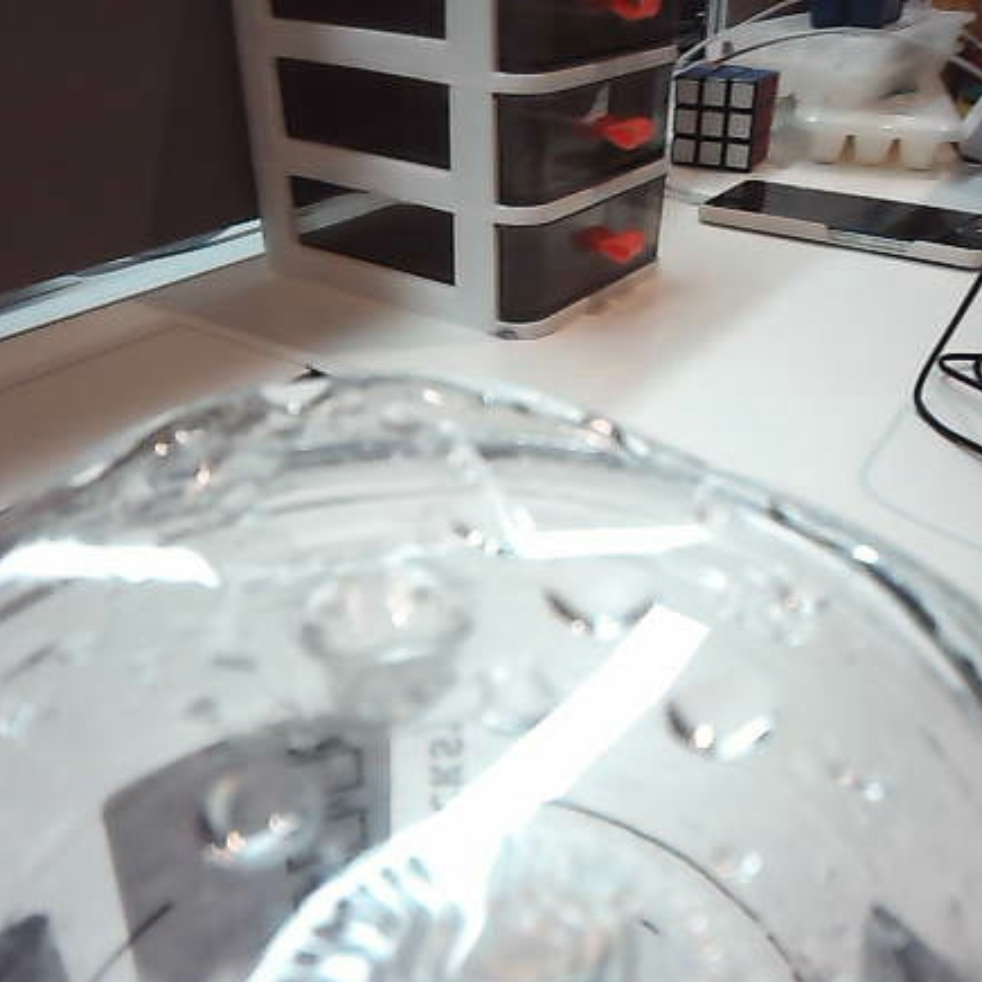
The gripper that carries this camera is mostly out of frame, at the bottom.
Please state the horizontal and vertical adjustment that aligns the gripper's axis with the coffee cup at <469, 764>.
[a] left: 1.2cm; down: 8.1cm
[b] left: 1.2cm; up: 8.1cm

a

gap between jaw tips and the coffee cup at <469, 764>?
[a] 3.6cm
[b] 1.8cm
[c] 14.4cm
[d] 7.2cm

c

